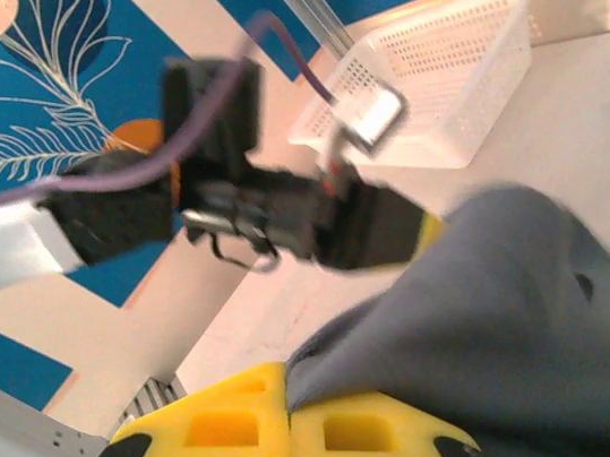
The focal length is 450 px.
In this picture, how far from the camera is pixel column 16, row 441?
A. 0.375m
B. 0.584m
A. 0.375m

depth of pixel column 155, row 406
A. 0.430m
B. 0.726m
B. 0.726m

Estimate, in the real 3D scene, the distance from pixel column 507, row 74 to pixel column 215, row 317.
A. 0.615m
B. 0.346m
A. 0.615m

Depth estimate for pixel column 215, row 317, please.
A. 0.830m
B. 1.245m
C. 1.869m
A. 0.830m

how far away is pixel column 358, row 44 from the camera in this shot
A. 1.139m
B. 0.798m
B. 0.798m

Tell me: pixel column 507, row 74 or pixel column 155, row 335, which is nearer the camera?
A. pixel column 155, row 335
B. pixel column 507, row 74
B. pixel column 507, row 74

